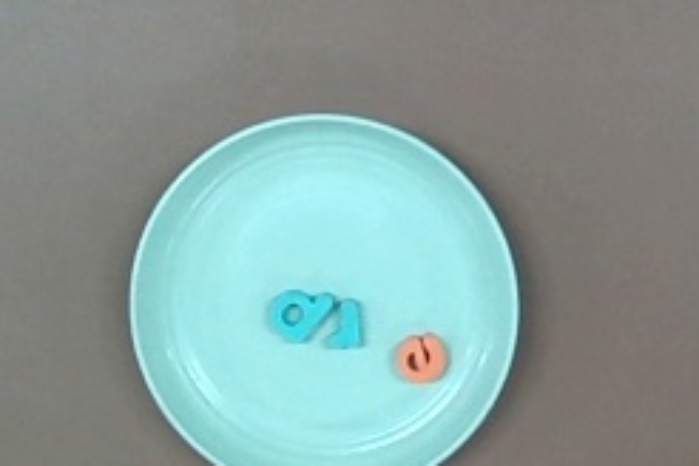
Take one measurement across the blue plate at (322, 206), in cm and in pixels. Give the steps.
True size ≈ 19.9 cm
Opposite edges: (132, 305), (518, 305)
Apparent size = 518 − 132 = 386 px
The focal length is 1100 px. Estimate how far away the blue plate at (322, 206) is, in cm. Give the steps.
Distance from the camera = focal length × true size ÷ apparent size = 1100 × 19.9 ÷ 386 = 56.7 cm
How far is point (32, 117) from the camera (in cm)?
57.9
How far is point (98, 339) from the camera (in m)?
0.590
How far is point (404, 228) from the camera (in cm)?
57.6
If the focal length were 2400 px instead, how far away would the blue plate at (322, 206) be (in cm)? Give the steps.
Distance from the camera = focal length × true size ÷ apparent size = 2400 × 19.9 ÷ 386 = 123.7 cm
